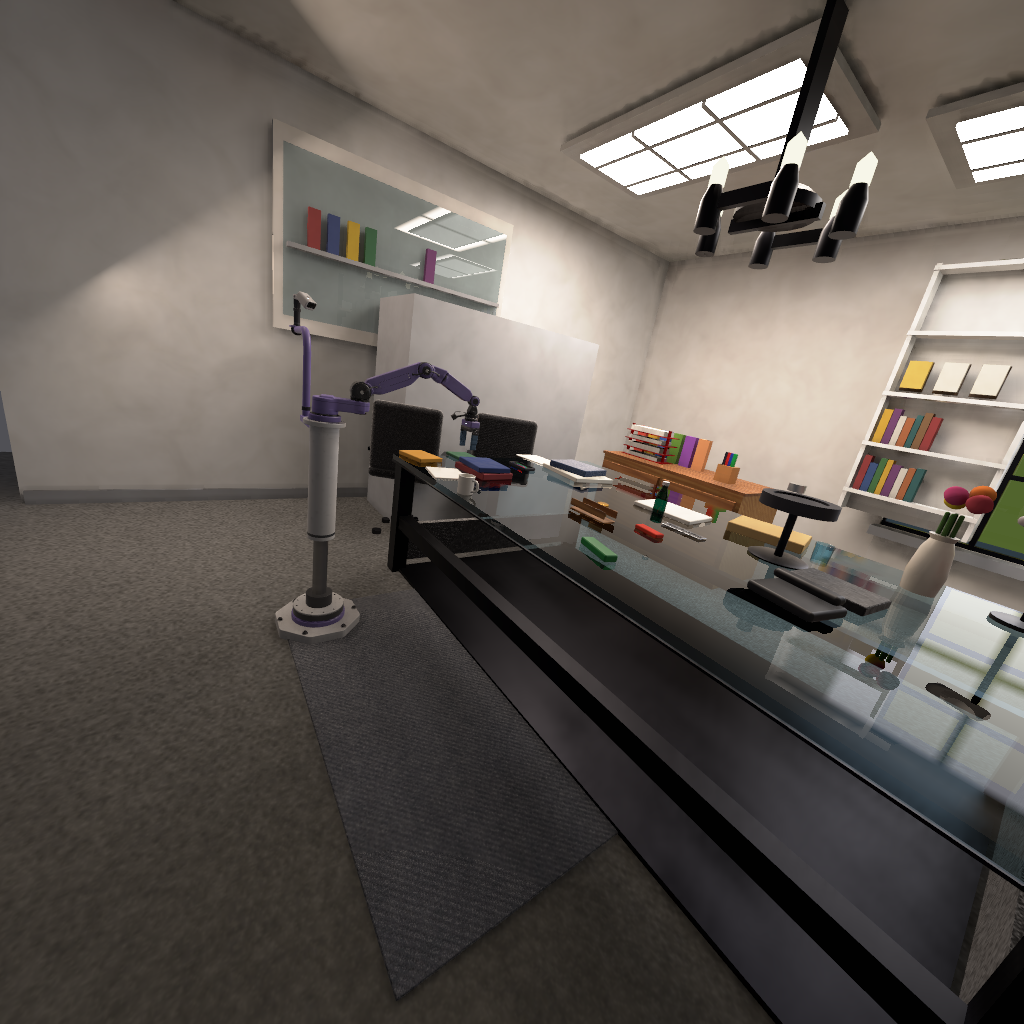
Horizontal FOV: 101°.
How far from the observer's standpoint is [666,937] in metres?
1.069

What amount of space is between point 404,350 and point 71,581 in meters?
2.269

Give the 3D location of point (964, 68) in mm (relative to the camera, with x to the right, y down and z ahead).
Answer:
(2104, -2062, 1953)

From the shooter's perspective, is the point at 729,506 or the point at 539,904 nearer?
the point at 539,904

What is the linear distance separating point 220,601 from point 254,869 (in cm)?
137.3

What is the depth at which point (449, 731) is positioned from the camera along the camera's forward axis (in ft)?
5.101

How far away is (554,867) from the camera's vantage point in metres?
1.174

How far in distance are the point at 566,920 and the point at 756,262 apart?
2924 millimetres

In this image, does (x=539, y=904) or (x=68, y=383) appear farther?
(x=68, y=383)

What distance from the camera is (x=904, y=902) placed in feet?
4.034

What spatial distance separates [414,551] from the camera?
9.076 feet

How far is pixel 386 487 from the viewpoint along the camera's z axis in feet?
11.408

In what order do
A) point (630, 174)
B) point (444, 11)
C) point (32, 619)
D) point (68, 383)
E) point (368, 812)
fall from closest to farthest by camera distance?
point (368, 812) → point (32, 619) → point (444, 11) → point (68, 383) → point (630, 174)

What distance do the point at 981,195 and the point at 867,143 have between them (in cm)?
108.4

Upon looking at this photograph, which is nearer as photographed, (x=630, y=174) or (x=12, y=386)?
(x=12, y=386)

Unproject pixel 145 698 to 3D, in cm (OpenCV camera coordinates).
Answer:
(-129.3, 65.8, 148.2)

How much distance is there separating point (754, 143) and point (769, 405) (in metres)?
2.461

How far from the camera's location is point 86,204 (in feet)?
8.040

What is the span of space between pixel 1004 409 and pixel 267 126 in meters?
5.420

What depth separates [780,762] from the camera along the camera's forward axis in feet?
5.457

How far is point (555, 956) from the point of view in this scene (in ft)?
3.270

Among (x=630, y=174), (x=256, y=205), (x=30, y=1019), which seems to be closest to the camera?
(x=30, y=1019)

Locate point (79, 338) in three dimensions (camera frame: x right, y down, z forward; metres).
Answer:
(-2.690, -1.079, 2.612)
